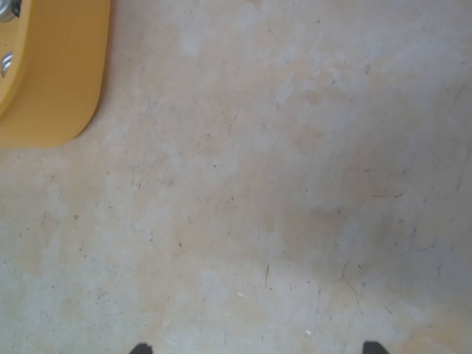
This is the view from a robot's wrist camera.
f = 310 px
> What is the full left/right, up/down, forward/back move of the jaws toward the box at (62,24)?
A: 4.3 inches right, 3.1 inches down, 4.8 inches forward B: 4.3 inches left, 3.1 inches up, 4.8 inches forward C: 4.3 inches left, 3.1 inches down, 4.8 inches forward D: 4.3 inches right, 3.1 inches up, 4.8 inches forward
B
